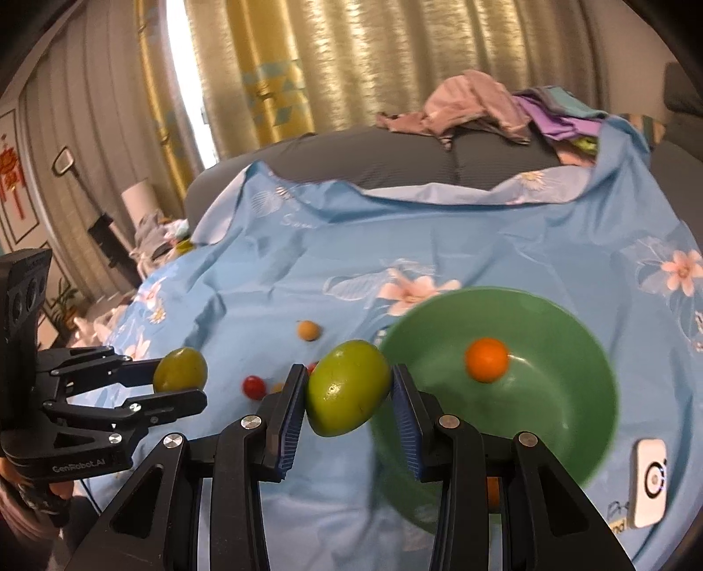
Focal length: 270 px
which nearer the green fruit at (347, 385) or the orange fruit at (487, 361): the green fruit
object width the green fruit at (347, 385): 4.1 cm
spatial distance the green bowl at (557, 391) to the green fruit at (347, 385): 22.9 cm
